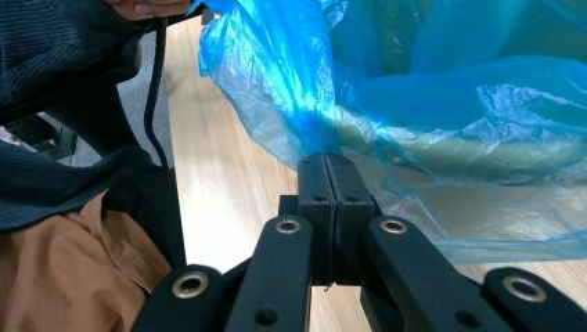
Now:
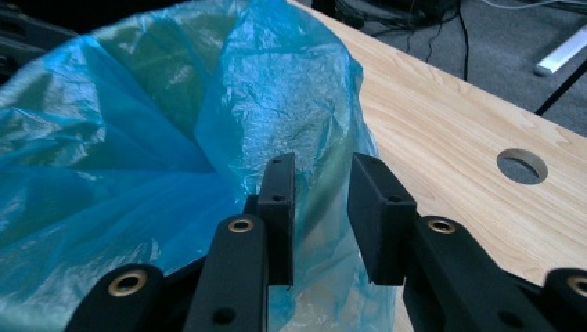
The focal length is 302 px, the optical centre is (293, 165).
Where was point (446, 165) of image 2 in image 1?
out of view
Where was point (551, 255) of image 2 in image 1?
out of view
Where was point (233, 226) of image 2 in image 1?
on the gripper
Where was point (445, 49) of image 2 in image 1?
out of view
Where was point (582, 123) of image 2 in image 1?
out of view
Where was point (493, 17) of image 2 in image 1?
out of view
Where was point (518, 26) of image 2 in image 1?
out of view
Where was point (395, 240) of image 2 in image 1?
on the gripper
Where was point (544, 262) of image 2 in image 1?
out of view
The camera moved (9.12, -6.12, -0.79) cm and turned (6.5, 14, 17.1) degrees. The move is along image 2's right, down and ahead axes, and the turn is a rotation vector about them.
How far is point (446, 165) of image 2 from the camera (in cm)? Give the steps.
Match in image 1: out of view, so can't triangulate
Depth by eye ≈ 34.9 cm
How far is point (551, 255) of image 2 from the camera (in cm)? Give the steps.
Match in image 1: out of view, so can't triangulate
Depth by eye ≈ 28.0 cm
